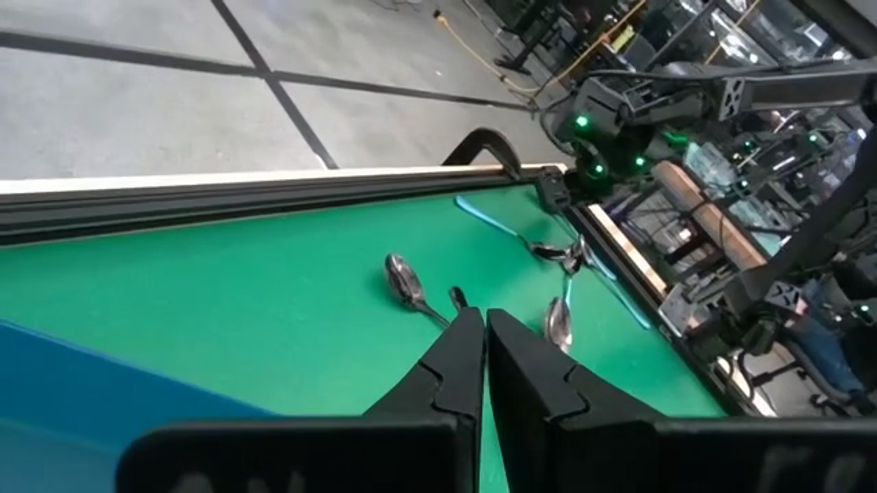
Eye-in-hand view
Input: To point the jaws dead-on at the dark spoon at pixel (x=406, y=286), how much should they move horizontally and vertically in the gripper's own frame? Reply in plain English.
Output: The alignment correction needed for the dark spoon at pixel (x=406, y=286) in the gripper's own frame is 4.2 centimeters to the left and 10.1 centimeters down.
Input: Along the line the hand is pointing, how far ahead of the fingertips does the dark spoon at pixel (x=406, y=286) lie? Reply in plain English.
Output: Along the tool axis, the dark spoon at pixel (x=406, y=286) sits beyond the tool tip by 24.6 centimeters.
